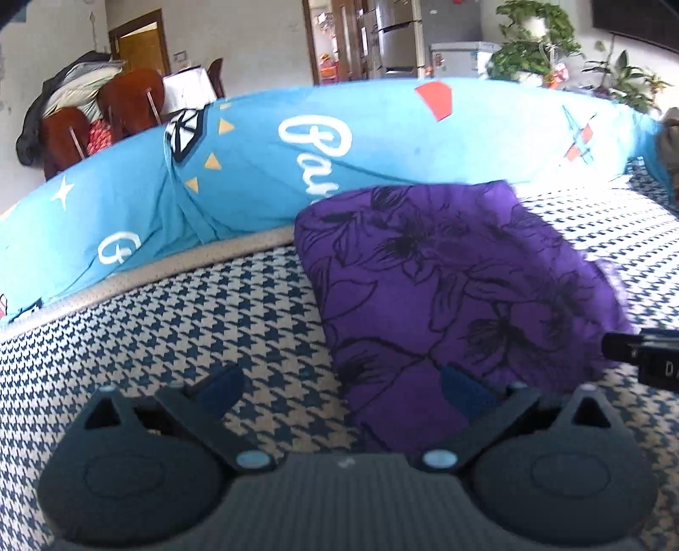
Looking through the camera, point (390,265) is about two hundred thirty-two millimetres away.
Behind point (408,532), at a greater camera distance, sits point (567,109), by three hundred fifty-three millimetres.
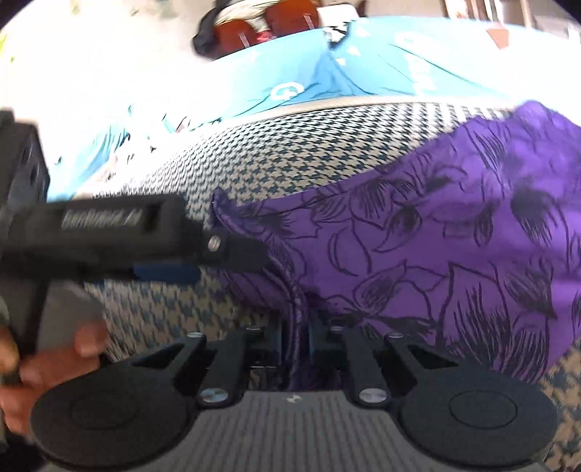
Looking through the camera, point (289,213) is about two hundred forty-one millimetres away.
